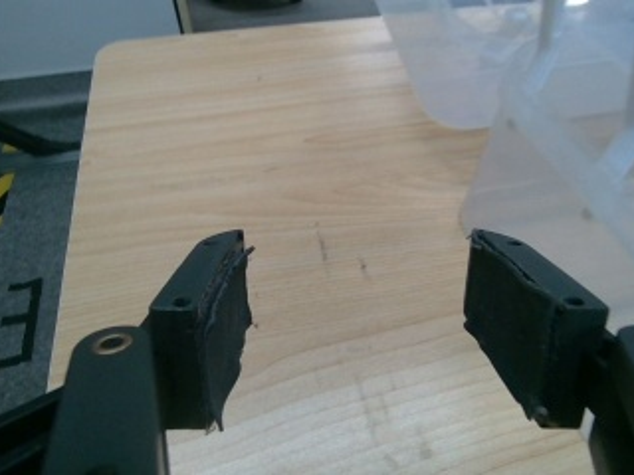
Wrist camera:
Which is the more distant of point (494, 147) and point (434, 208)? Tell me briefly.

My answer is point (434, 208).

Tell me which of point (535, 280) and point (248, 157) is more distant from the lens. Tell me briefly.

I'd go with point (248, 157).

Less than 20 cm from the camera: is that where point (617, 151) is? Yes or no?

yes

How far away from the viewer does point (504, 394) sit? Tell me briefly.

Somewhere near 20.8 cm.

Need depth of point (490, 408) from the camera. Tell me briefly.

Depth: 20.4 cm.

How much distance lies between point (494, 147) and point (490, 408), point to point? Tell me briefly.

Straight line: 13.1 cm.

